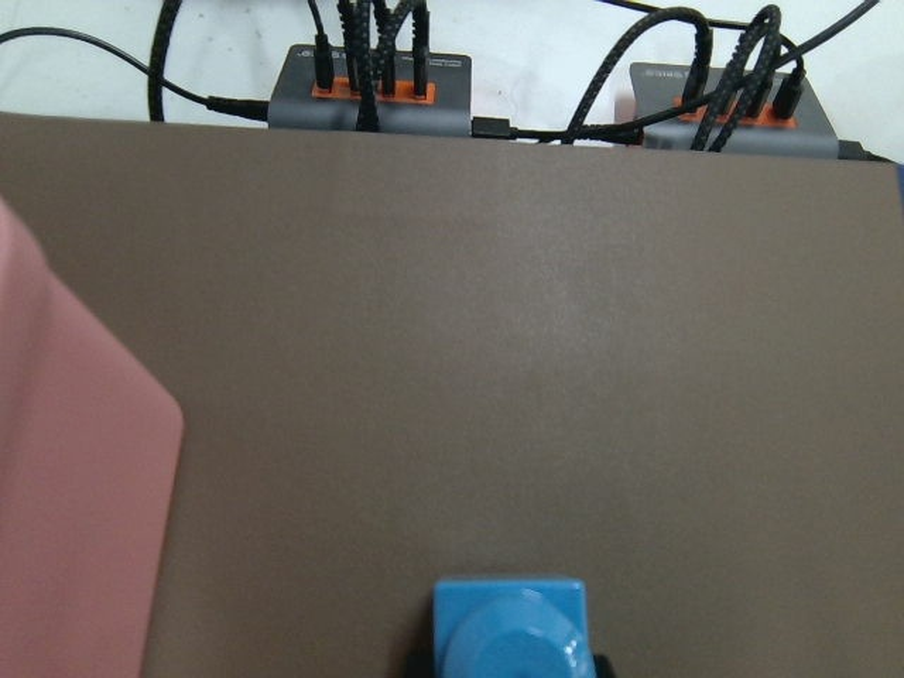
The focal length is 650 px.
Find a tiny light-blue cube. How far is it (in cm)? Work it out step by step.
Pixel: (509, 636)
Edges: (432, 627), (586, 627)
Apparent size = 586 - 432 = 154 px
True size ≈ 3.7 cm
Distance = focal length * true size / apparent size = 650 * 3.7 / 154 = 15.6 cm
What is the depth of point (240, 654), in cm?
16.7
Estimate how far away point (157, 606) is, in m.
0.169
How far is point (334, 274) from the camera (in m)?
0.202
